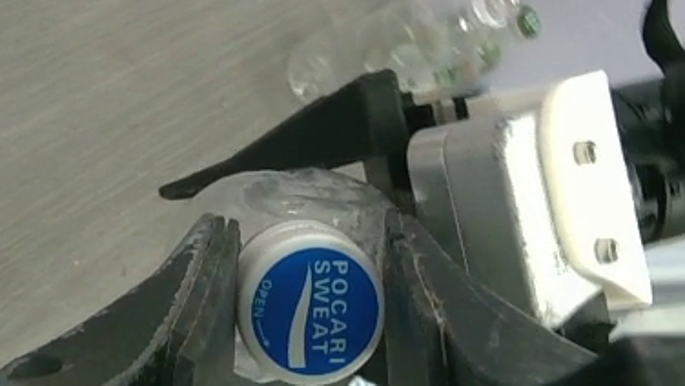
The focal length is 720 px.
The side of the image the blue cap @ 314,348 must move toward to reach the bottle @ 436,42 is the right.
the bottle @ 436,42 is the destination; in depth from the camera, the blue cap @ 314,348 goes farther
Along the image's vertical axis, the bottle @ 436,42 is displaced from the blue cap @ 314,348 in this direction: up.
